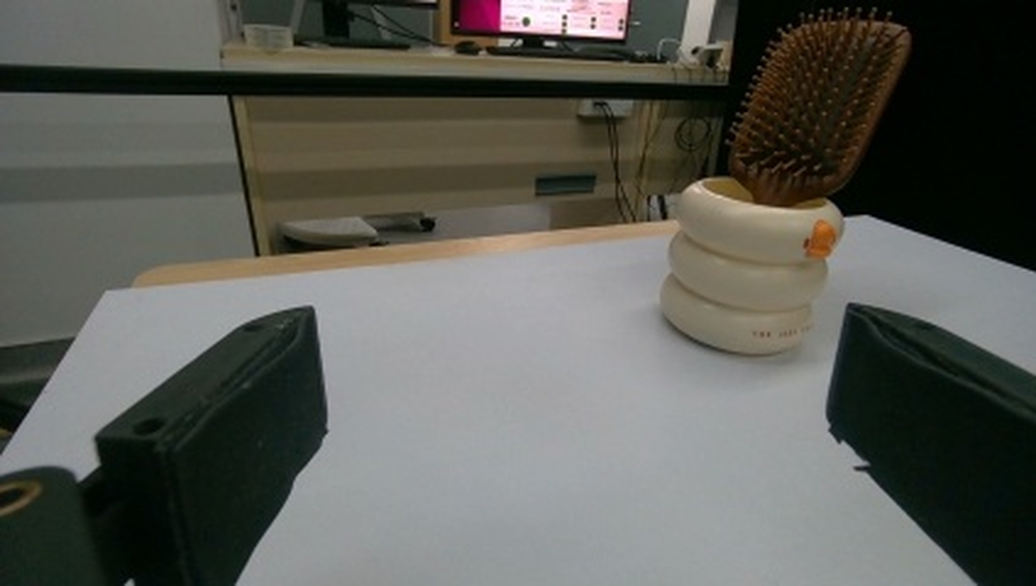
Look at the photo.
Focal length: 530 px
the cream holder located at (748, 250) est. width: 0.10 meters.
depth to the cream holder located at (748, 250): 0.32 meters.
